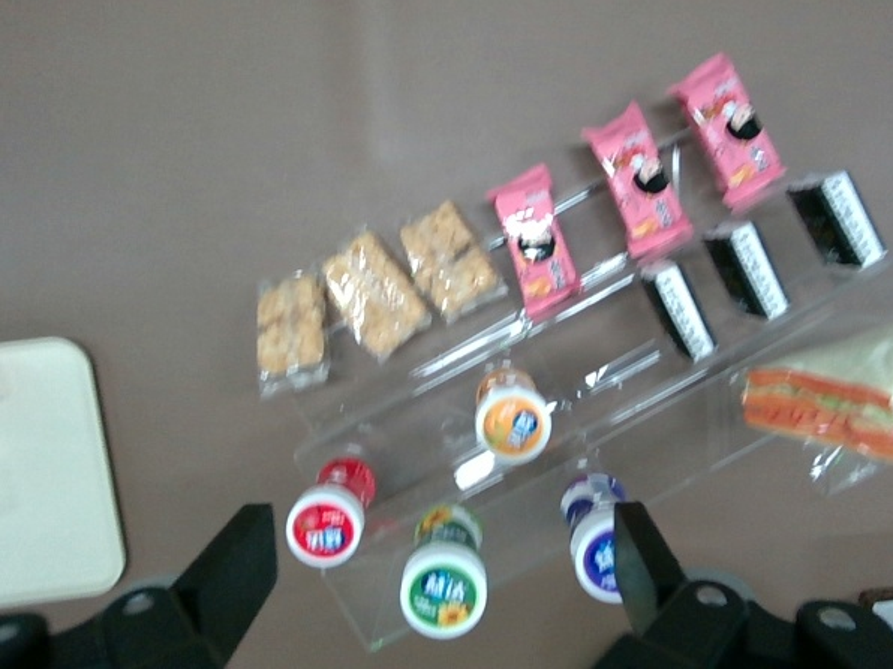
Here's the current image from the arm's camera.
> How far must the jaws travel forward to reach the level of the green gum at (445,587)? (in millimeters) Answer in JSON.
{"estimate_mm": 191}
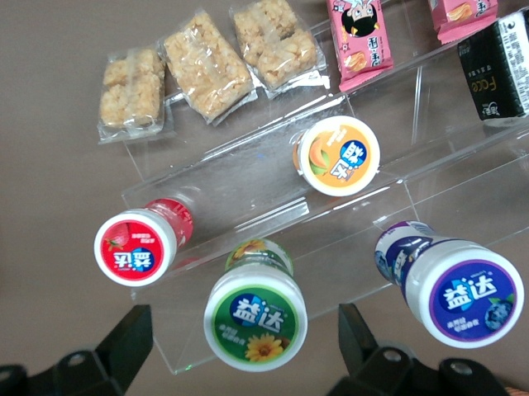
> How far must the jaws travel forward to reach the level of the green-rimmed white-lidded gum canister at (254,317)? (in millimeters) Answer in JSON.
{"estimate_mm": 10}
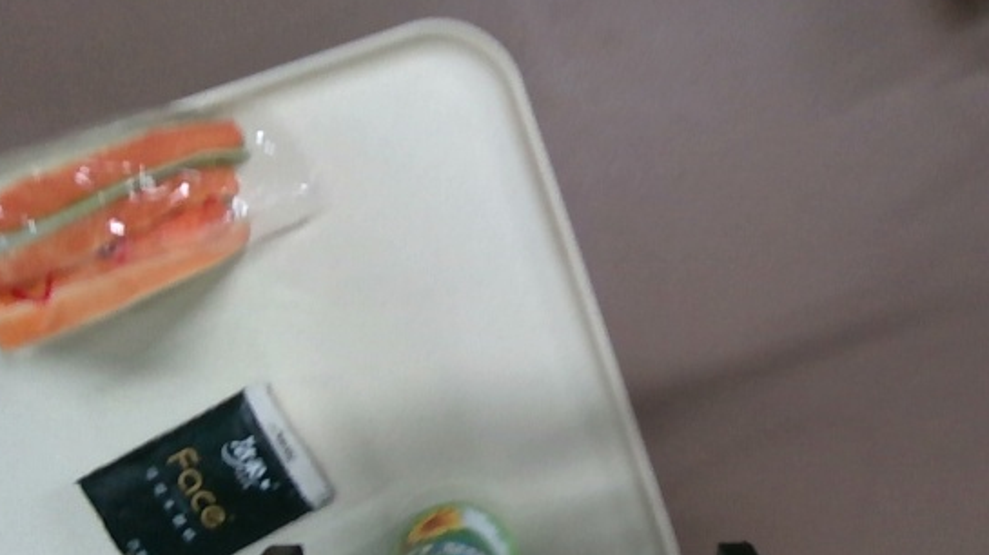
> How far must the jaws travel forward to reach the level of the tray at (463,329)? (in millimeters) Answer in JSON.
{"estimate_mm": 139}
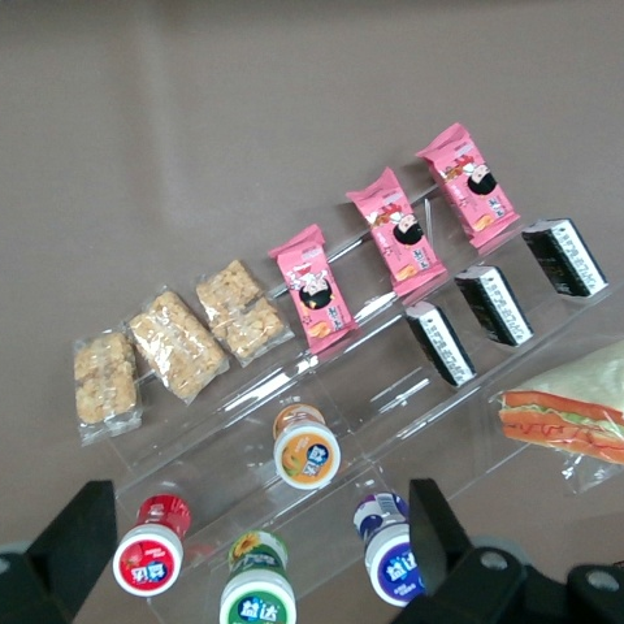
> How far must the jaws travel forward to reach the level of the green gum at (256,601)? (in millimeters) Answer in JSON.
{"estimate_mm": 180}
